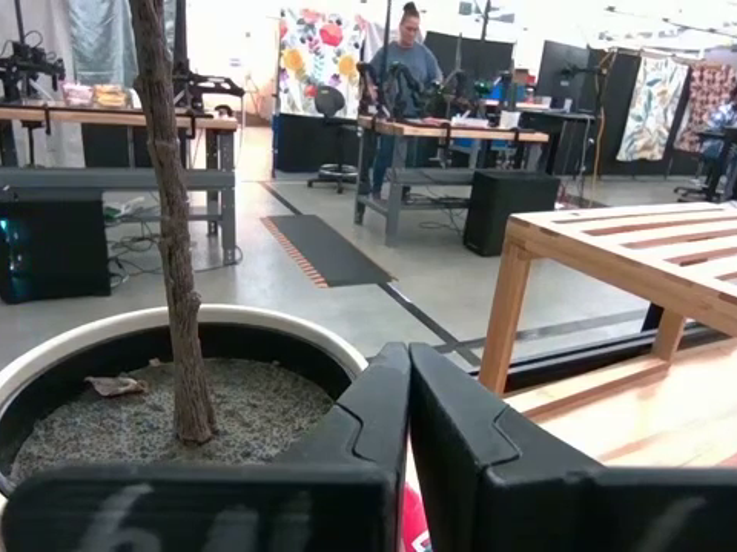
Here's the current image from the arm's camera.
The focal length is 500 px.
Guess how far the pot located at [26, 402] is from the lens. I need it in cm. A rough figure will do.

25cm.

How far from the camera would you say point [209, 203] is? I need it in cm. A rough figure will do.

325cm.

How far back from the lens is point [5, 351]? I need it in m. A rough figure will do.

1.96m.

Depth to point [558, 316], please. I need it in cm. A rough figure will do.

269cm.

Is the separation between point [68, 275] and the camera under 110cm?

No.

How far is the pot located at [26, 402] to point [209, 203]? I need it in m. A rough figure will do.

3.18m.

